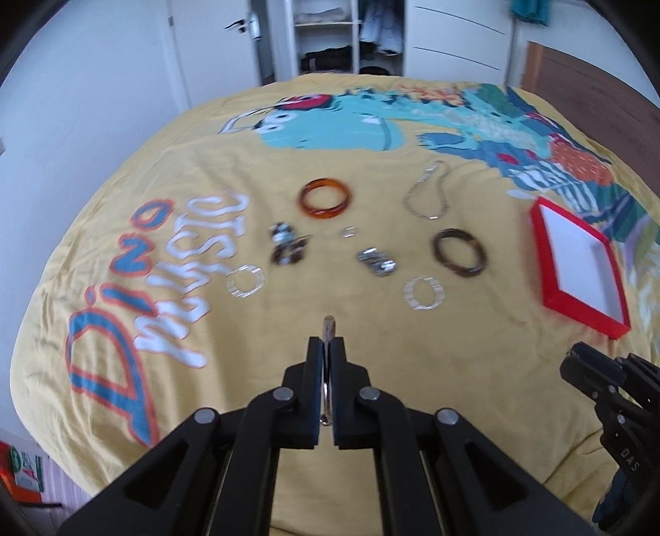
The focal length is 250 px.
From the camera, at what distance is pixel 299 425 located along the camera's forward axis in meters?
0.06

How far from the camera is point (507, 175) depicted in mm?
387

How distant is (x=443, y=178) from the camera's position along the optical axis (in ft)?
1.25

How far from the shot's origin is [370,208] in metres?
0.34

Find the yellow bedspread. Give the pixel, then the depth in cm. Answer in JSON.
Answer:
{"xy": [289, 342], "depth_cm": 22.9}

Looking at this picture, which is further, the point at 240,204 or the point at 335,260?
the point at 240,204

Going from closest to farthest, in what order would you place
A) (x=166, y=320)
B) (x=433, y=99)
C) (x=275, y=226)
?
(x=166, y=320)
(x=275, y=226)
(x=433, y=99)

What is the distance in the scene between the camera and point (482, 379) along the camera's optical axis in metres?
0.20

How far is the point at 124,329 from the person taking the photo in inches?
8.99

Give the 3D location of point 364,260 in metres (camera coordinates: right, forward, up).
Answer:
(0.043, 0.288, 0.020)

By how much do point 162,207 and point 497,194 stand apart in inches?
23.30

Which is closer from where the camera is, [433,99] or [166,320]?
[166,320]

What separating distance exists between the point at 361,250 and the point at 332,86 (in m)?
0.84

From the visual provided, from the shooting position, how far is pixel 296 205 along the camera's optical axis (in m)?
0.35

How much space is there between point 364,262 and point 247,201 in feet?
0.67

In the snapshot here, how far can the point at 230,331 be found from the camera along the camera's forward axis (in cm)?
23.4

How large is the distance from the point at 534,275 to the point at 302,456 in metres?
0.35

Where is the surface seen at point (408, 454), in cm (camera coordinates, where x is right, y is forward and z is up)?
(1.9, 4.7, -4.2)
